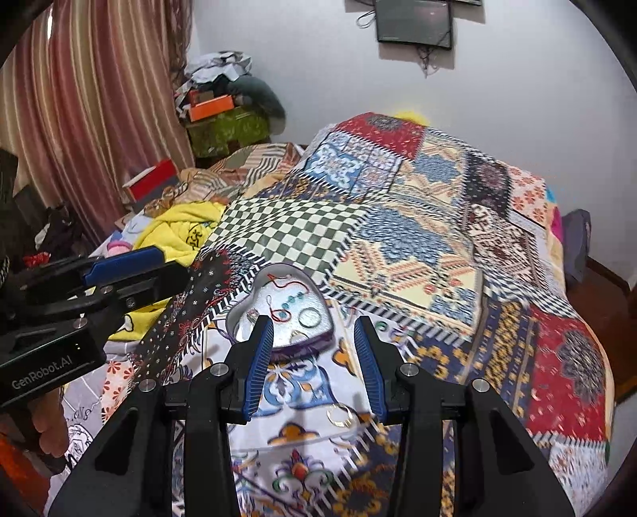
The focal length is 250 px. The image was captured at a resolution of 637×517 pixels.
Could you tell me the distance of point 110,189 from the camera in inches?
47.40

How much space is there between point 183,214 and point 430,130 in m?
0.724

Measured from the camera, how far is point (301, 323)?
0.225 meters

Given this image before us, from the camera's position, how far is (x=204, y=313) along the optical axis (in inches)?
10.44

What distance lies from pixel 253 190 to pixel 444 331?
54.5 cm

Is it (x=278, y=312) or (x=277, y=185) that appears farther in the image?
(x=277, y=185)

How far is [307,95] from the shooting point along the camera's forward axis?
132.7 cm

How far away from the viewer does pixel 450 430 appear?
157mm

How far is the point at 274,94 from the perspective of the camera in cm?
134.2

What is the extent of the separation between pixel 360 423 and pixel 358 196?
0.454 m

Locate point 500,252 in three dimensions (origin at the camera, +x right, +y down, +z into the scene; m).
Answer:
(0.389, -0.021, 0.394)

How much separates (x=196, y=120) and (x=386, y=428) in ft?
5.507

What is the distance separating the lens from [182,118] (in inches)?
51.72

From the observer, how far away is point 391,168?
565 mm

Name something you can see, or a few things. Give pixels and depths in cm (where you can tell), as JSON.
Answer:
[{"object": "loose ring", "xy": [340, 416]}, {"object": "patchwork bedspread", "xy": [418, 239], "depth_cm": 29.0}]

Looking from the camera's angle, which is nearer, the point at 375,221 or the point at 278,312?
the point at 278,312

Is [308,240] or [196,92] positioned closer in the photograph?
[308,240]

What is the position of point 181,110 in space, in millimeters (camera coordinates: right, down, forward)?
(-903, -1070, 1302)
